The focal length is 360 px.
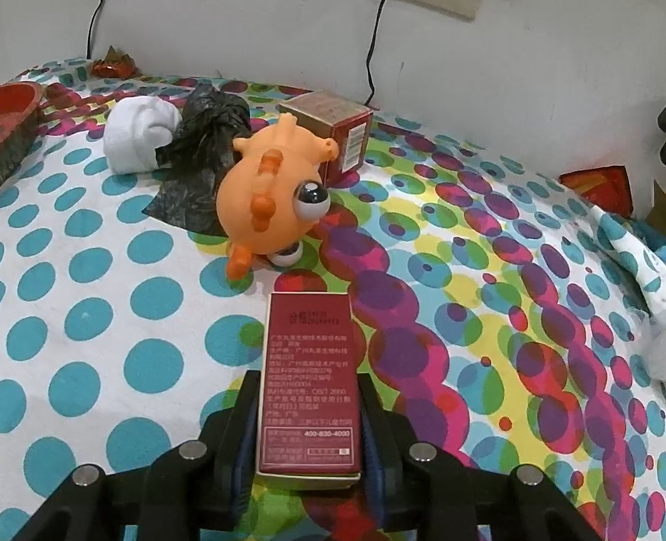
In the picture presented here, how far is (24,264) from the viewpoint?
142 millimetres

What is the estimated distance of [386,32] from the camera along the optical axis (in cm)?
26.8

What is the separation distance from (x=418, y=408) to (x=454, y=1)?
303 mm

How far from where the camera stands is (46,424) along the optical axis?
95 millimetres

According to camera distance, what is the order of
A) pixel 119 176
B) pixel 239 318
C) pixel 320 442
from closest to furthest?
pixel 320 442
pixel 239 318
pixel 119 176

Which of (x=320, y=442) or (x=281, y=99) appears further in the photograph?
(x=281, y=99)

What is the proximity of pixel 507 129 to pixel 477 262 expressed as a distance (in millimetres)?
184

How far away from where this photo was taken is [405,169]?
0.25m

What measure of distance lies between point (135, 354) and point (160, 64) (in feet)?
1.23

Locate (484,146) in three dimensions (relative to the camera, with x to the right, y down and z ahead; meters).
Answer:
(0.148, -0.119, 0.312)

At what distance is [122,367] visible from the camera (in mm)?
120

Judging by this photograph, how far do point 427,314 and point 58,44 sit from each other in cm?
59.4

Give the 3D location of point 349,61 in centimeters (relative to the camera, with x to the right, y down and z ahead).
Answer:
(1.9, -19.7, 29.8)

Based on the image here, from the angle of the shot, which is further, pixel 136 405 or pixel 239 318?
pixel 239 318

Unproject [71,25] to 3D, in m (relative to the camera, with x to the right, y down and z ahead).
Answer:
(-0.351, -0.350, 0.310)

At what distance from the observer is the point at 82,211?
0.574 feet

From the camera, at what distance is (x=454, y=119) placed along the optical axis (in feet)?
1.00

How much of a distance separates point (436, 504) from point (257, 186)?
117 mm

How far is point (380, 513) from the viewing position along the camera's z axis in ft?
0.22

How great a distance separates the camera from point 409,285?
174 mm

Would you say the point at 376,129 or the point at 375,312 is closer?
the point at 375,312

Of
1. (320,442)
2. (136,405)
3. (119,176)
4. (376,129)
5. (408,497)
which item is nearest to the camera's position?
(408,497)

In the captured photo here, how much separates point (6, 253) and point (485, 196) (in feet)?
1.05
